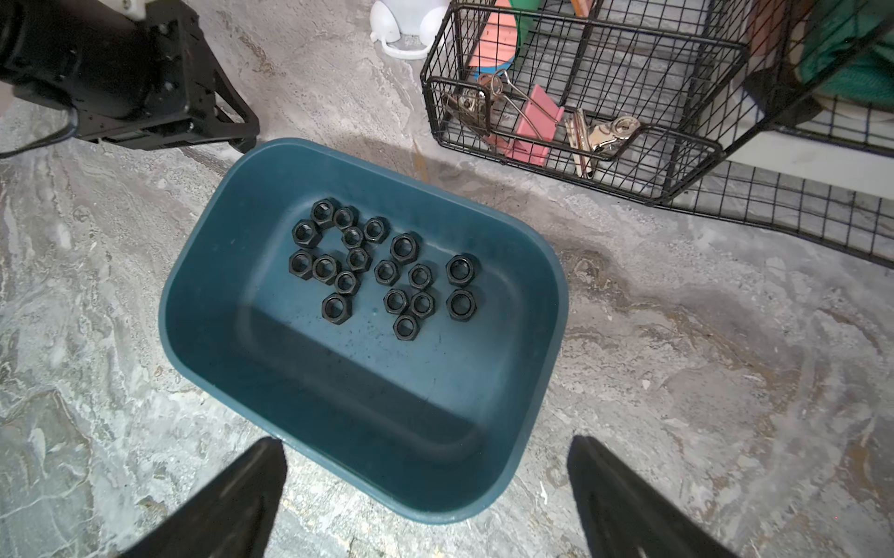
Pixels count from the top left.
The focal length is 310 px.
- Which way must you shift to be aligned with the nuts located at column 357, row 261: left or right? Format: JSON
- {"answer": "left"}
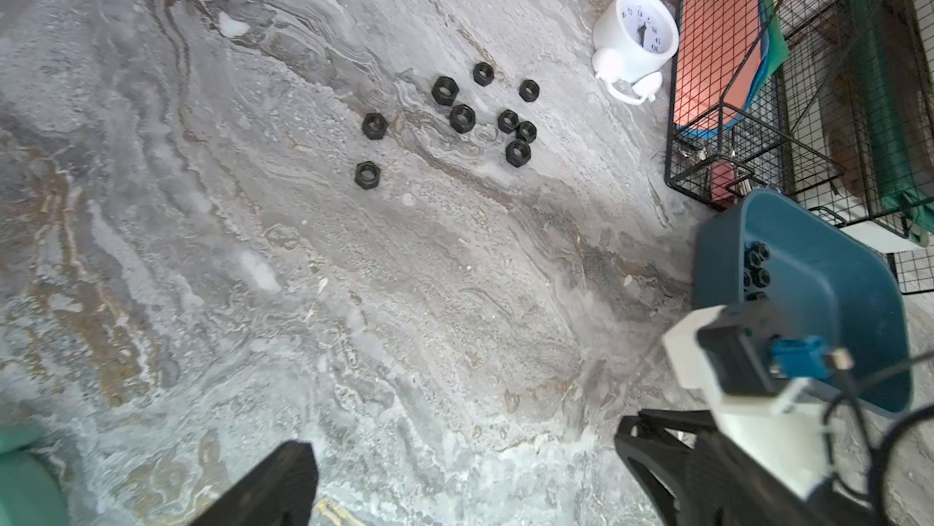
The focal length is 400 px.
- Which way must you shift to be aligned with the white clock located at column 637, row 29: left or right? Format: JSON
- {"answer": "right"}
